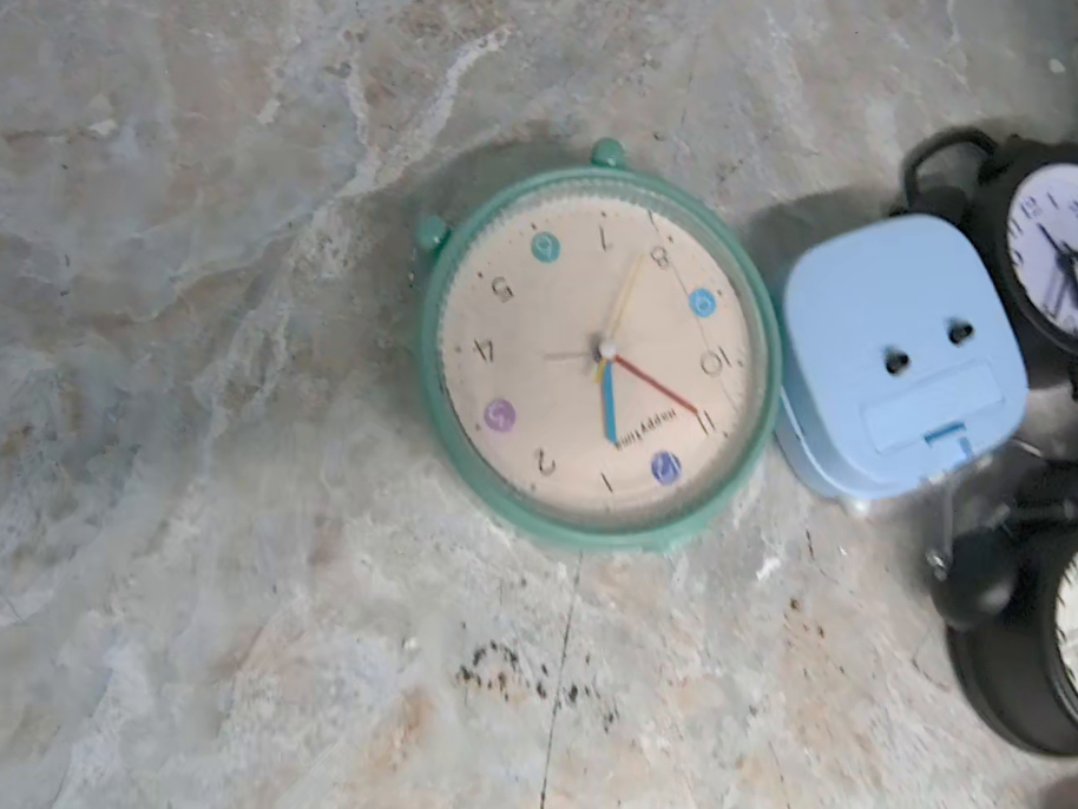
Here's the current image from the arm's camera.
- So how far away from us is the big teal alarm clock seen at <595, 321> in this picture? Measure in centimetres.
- 27.4 centimetres
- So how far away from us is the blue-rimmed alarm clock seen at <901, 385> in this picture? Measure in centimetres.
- 28.7 centimetres
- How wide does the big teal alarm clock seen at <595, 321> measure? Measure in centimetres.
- 12.4 centimetres
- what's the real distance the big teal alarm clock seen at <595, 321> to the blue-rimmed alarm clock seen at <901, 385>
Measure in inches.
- 4.4 inches
